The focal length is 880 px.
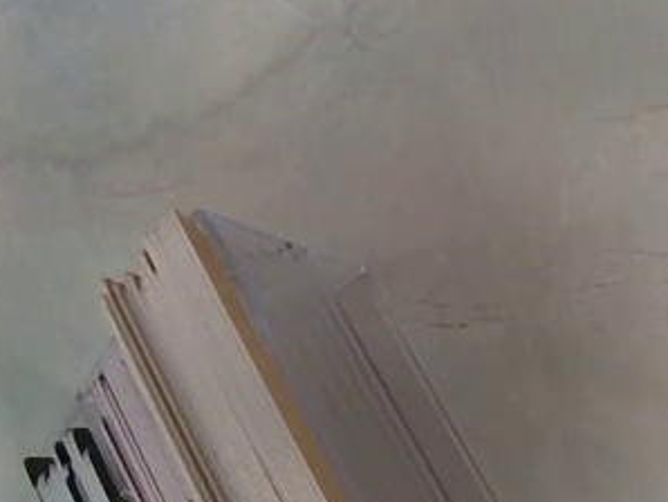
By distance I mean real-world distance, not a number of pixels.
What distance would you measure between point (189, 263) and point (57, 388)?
6.45 inches

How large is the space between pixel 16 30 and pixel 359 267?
0.495ft

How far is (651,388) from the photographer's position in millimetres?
162

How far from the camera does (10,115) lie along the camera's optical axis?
296 millimetres

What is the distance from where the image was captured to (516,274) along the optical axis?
0.180 meters

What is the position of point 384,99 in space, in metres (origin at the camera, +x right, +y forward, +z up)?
(0.012, 0.202, 0.034)

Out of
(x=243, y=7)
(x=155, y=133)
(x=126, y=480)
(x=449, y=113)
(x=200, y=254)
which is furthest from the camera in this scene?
(x=155, y=133)

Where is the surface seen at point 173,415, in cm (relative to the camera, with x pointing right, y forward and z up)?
(-2.6, 14.4, -2.7)

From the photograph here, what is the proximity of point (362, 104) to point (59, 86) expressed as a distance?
0.114 m

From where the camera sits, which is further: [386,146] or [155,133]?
[155,133]

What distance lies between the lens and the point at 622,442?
16.6cm

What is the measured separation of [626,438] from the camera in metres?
0.165

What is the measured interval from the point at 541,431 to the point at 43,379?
0.577ft

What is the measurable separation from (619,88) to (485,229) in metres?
0.040

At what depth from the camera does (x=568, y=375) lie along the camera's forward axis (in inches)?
6.82

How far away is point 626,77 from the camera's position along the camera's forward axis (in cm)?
16.5

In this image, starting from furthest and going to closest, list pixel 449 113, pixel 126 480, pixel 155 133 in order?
pixel 155 133, pixel 449 113, pixel 126 480

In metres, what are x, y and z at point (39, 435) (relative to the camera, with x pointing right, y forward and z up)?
(-0.095, 0.294, -0.061)

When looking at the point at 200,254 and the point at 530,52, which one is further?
the point at 530,52

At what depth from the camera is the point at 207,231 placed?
0.485ft

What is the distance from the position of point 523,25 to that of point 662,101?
0.112 ft

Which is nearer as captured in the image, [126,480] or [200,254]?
[200,254]

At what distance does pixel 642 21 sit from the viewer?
0.534ft
